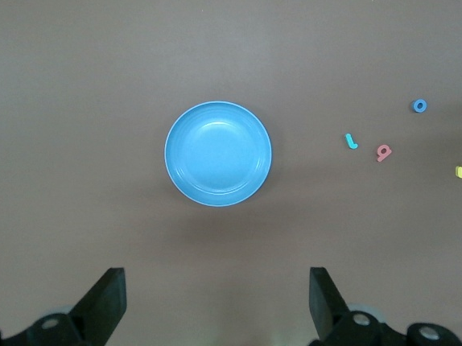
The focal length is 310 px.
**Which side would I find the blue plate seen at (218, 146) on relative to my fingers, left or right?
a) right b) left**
b

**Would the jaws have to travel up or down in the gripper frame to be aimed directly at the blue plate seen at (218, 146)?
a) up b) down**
a

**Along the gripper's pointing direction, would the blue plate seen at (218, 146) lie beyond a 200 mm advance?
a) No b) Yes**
b

